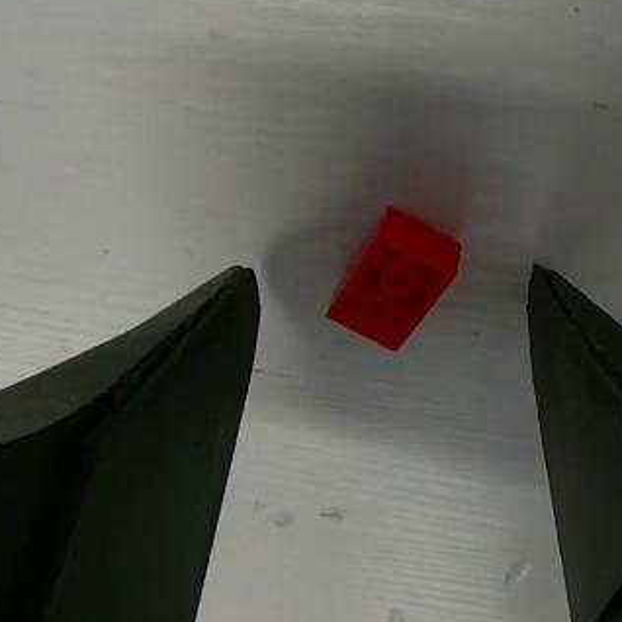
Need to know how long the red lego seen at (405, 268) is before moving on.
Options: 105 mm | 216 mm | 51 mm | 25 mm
25 mm
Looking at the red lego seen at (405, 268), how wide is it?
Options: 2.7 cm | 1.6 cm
1.6 cm
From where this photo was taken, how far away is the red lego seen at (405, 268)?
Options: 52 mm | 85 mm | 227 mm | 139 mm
139 mm
